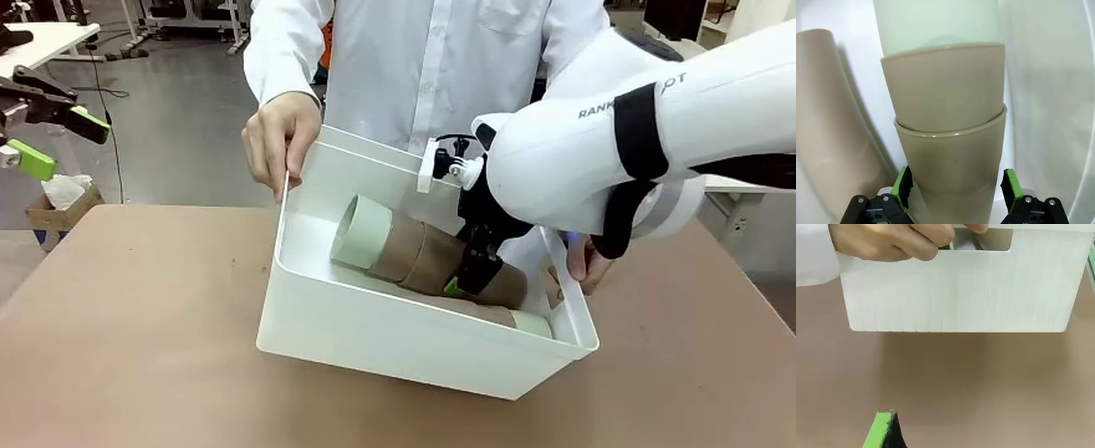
### I need to know which of the spot at column 969, row 315 and the spot at column 838, row 429 is farther from the camera. Use a full sentence.
In this photo, of the spot at column 969, row 315 and the spot at column 838, row 429, the more distant one is the spot at column 838, row 429.

### Estimate the camera's range to the basket at pixel column 962, row 285. Round it. Use a full sentence.
The estimated depth of the basket at pixel column 962, row 285 from the camera is 0.36 meters.

### Tell me the distance from the viewpoint to the spot at column 1044, row 256. Round it. Use a full sentence.
The z-distance from the camera to the spot at column 1044, row 256 is 0.34 meters.

### Give the depth of the spot at column 1048, row 382 relative to the camera. Round it. Use a full sentence.
In this image, the depth of the spot at column 1048, row 382 is roughly 0.51 meters.

### Is it the spot at column 1061, row 279 or the spot at column 1041, row 393 that's closer to the camera? Use a full sentence.
Of the spot at column 1061, row 279 and the spot at column 1041, row 393, the one in front from the camera's view is the spot at column 1061, row 279.

### How far from the camera would you say the spot at column 1031, row 376 is? Round it. Use a full sentence.
The spot at column 1031, row 376 is at a depth of 0.52 meters.

